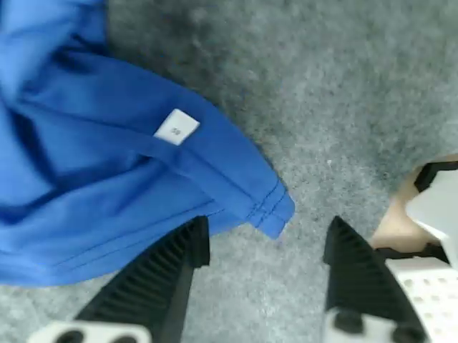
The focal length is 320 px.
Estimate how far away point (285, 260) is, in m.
0.184
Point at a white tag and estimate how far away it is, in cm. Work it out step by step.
Location: (177, 130)
Edges: (168, 141), (187, 115)
Apparent span = sqrt((187 - 168)**2 + (141 - 115)**2) = 32 px
Physical span ~ 1.7 cm
Depth = focal length * physical span / apparent span = 320 * 1.7 / 32 = 17.0 cm
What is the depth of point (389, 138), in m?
0.174
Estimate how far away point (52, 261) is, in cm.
17.2
